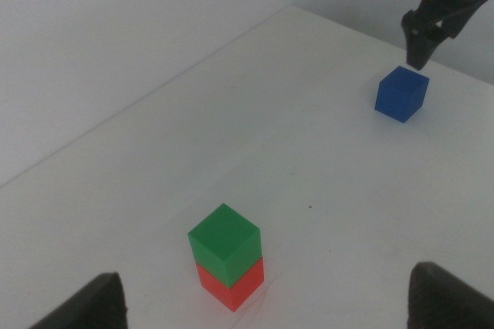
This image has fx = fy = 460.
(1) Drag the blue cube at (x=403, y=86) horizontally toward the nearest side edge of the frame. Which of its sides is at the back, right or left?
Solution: left
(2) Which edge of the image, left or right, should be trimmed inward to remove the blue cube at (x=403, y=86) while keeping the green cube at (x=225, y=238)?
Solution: right
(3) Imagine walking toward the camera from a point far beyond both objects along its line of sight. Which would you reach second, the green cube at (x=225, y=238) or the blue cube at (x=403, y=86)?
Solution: the green cube
